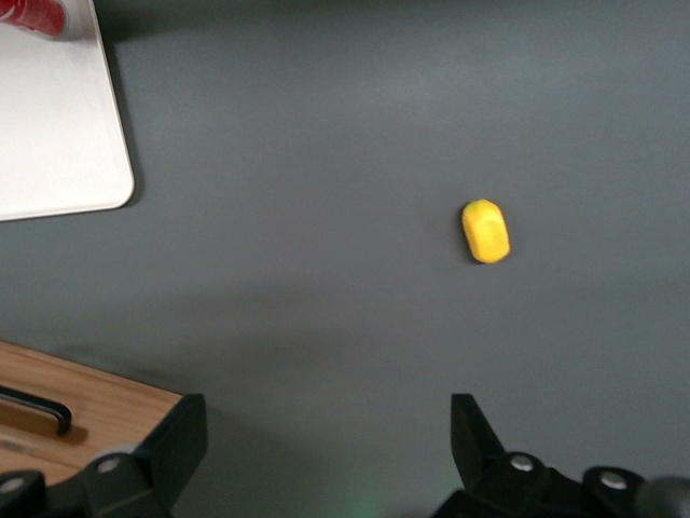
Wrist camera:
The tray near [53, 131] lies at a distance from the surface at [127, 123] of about 3.6 inches.
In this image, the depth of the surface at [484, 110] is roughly 20.0 inches.
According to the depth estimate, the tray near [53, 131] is 19.9 inches from the camera.
